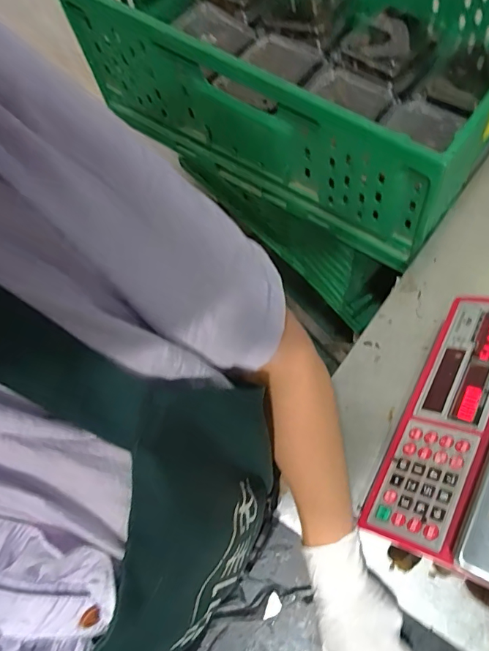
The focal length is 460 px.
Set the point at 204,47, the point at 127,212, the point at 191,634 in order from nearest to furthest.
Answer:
the point at 127,212
the point at 191,634
the point at 204,47

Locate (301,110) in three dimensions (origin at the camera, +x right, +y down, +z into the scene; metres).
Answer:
(0.077, -0.253, 0.596)

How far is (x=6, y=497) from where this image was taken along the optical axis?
0.645 ft

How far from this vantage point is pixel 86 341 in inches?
8.65

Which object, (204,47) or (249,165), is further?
(249,165)

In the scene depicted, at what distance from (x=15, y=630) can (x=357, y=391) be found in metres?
0.406

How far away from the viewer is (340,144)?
590mm

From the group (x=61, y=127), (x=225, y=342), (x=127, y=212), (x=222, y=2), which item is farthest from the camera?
(x=222, y=2)

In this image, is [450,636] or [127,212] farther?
[450,636]

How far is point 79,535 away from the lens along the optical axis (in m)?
0.213

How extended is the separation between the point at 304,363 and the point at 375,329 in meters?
0.230

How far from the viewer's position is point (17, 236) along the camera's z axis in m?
0.197

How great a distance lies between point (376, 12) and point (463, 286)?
1.769ft

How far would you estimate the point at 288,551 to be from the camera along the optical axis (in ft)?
1.496

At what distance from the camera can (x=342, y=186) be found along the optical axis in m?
0.639

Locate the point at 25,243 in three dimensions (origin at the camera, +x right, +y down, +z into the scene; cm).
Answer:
(-7.9, -2.8, 19.8)

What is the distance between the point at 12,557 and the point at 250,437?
169mm

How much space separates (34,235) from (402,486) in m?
0.379

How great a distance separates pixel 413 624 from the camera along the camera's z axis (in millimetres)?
406

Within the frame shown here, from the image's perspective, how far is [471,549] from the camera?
1.118ft

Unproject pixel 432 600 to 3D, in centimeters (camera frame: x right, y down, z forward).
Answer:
(19.4, 28.5, 41.3)

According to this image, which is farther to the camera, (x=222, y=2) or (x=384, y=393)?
(x=222, y=2)

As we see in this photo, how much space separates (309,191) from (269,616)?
559 mm
